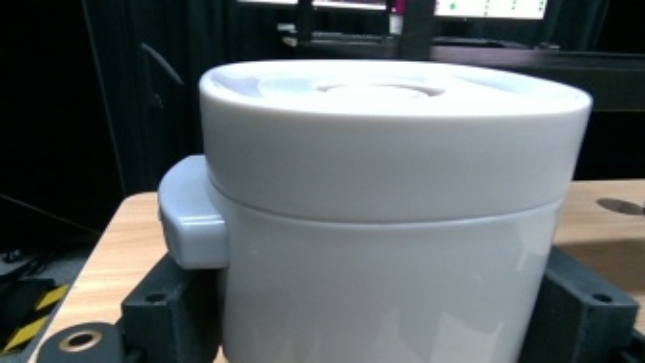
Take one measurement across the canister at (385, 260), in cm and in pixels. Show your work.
True span ≈ 6.4 cm
Opposite edges: (175, 260), (546, 260)
Span in pixels = 546 - 175 = 371 px
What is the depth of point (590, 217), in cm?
46.2
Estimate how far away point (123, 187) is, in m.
1.13
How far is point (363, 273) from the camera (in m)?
0.06
